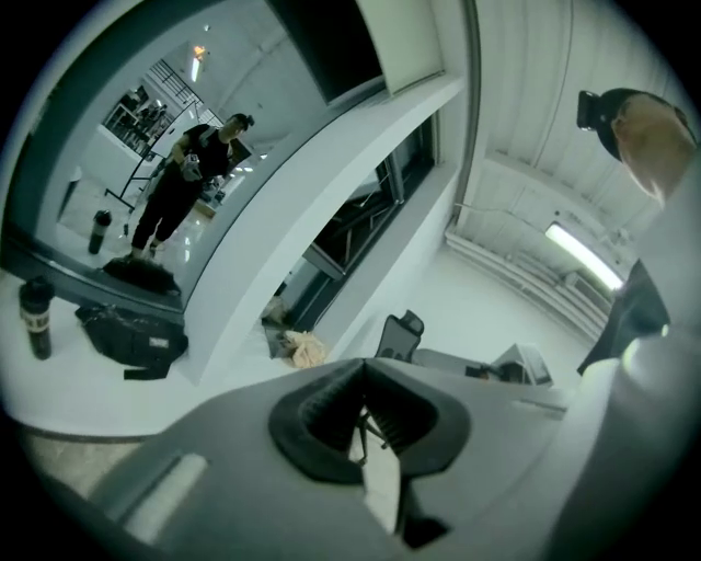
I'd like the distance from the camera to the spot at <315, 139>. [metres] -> Depth: 0.54 m.
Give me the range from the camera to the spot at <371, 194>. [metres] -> It's 1.28 m away.
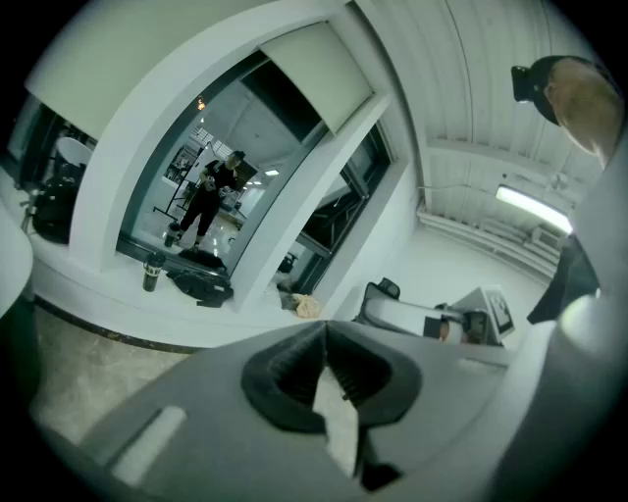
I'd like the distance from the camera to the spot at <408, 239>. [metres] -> Depth: 2.42 m.
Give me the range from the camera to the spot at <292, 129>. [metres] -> It's 1.04 m away.
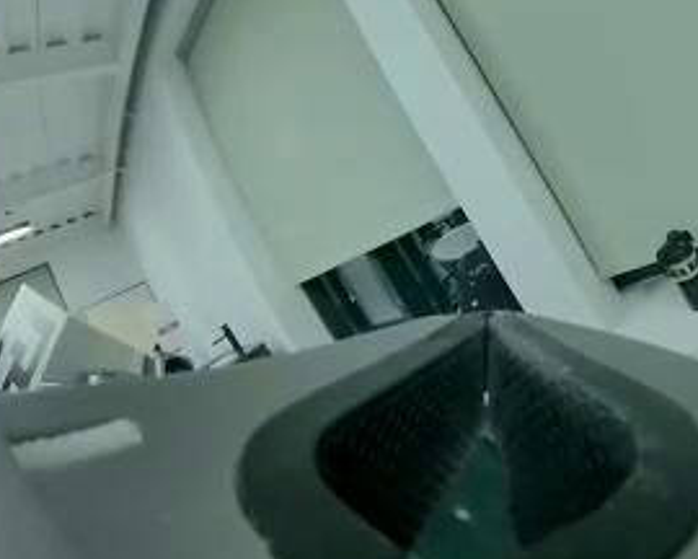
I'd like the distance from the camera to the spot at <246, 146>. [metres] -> Depth: 1.97 m.
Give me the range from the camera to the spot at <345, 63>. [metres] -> It's 1.22 m away.
